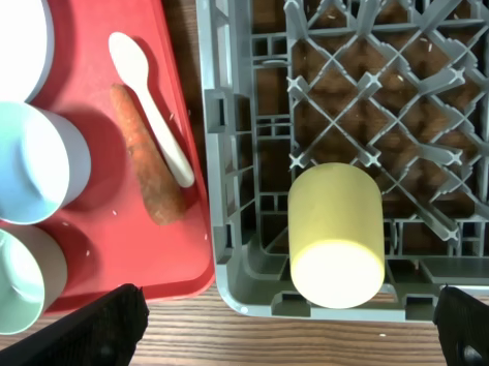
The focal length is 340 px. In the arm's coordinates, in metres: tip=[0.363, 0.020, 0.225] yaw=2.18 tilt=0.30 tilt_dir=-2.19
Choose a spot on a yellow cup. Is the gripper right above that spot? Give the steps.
Yellow cup: pixel (336, 210)
Going straight down, the gripper lands at: (308, 207)
Offset right in the image ≈ 0.017 m
Offset up in the image ≈ 0.000 m
Image right, in the arm's axes = (cos(yaw), sin(yaw)) = (cos(2.18), sin(2.18)) = (-0.572, 0.820)
Image up, in the arm's axes = (-sin(yaw), cos(yaw)) = (-0.820, -0.572)
Move = offset right × image right + offset up × image up = 0.017 × (-0.572, 0.820) + 0.000 × (-0.820, -0.572) = (-0.010, 0.014) m
Goal = tip + move = (0.363, 0.020) + (-0.010, 0.014) = (0.353, 0.034) m
Distance to move = √((-0.010)² + 0.014²) = 0.017 m
Lined up (within 0.02 m)? 0.017 < 0.02, so yes
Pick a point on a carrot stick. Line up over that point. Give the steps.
Carrot stick: pixel (159, 188)
Going straight down, the gripper lands at: (308, 207)
Offset right in the image ≈ -0.140 m
Offset up in the image ≈ -0.006 m, after correcting for the viewing angle (in raw pixels, the point is above the landing spot)
Image right, in the arm's axes = (cos(yaw), sin(yaw)) = (cos(2.18), sin(2.18)) = (-0.572, 0.820)
Image up, in the arm's axes = (-sin(yaw), cos(yaw)) = (-0.820, -0.572)
Move = offset right × image right + offset up × image up = -0.140 × (-0.572, 0.820) + (-0.006) × (-0.820, -0.572) = (0.085, -0.111) m
Goal = tip + move = (0.363, 0.020) + (0.085, -0.111) = (0.448, -0.091) m
Distance to move = √(0.085² + (-0.111)²) = 0.140 m
Lined up before the move (within 0.02 m)? 0.140 ≥ 0.02, so no
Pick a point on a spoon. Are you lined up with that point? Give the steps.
Spoon: pixel (129, 59)
Going straight down, the gripper lands at: (308, 207)
Offset right in the image ≈ -0.178 m
Offset up in the image ≈ 0.114 m
Image right, in the arm's axes = (cos(yaw), sin(yaw)) = (cos(2.18), sin(2.18)) = (-0.572, 0.820)
Image up, in the arm's axes = (-sin(yaw), cos(yaw)) = (-0.820, -0.572)
Move = offset right × image right + offset up × image up = -0.178 × (-0.572, 0.820) + 0.114 × (-0.820, -0.572) = (0.008, -0.211) m
Goal = tip + move = (0.363, 0.020) + (0.008, -0.211) = (0.371, -0.191) m
Distance to move = √(0.008² + (-0.211)²) = 0.211 m
Lined up (within 0.02 m)? 0.211 ≥ 0.02, so no
